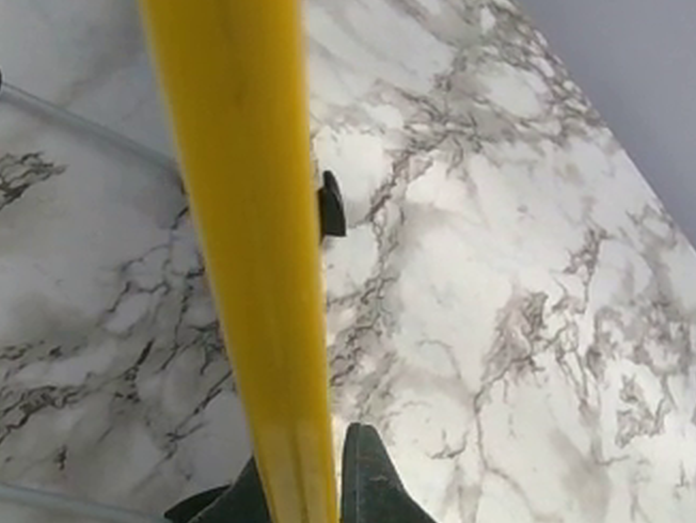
Q1. Estimate the camera's range to the point at (592, 171). In inches, please.
A1. Approx. 26.5 inches.

Q2. i need the depth for the point at (18, 62)
In inches, please.
A2. Approx. 12.8 inches.

Q3. Depth of the point at (419, 54) from the viewer? In inches, please.
A3. Approx. 22.3 inches.

Q4. If I drew a straight line from the point at (639, 141) to the point at (90, 323), how long would it be? In inches, please.
A4. Approx. 24.4 inches.

